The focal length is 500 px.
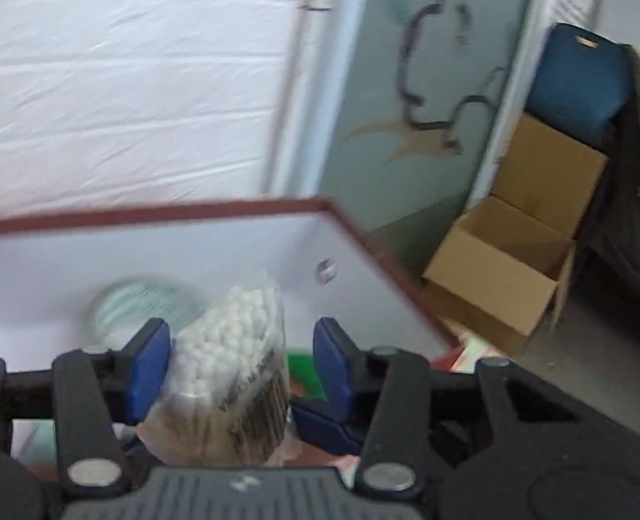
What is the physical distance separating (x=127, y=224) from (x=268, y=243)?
0.126 meters

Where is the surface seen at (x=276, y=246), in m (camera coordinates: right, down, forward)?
(-0.037, -0.012, 0.425)

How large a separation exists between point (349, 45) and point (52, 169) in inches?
16.82

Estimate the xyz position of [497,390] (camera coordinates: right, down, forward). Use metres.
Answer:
(0.034, 0.025, 0.090)

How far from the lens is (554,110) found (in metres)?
1.321

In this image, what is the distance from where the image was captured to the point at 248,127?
0.635m

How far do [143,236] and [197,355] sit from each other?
0.232 m

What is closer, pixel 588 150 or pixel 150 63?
pixel 150 63

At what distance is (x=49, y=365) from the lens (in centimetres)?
31.8

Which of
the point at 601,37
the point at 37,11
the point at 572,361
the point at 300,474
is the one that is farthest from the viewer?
the point at 572,361

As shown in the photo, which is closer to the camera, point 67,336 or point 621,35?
point 67,336

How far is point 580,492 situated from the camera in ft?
0.189

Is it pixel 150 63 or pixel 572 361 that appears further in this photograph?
pixel 572 361

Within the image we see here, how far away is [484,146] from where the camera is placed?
1.389 metres

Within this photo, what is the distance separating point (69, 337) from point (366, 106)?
0.607 m

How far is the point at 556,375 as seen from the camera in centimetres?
126.9

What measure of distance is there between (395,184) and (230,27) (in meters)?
0.577

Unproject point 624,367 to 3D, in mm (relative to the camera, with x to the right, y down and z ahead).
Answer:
(1013, 368, 1399)

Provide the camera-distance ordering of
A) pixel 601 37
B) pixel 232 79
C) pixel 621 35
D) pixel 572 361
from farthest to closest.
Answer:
pixel 621 35, pixel 572 361, pixel 601 37, pixel 232 79

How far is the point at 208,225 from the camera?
0.372m

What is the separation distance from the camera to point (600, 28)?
1836mm

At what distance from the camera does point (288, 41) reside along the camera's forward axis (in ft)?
1.994

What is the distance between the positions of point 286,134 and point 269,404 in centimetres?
58.2
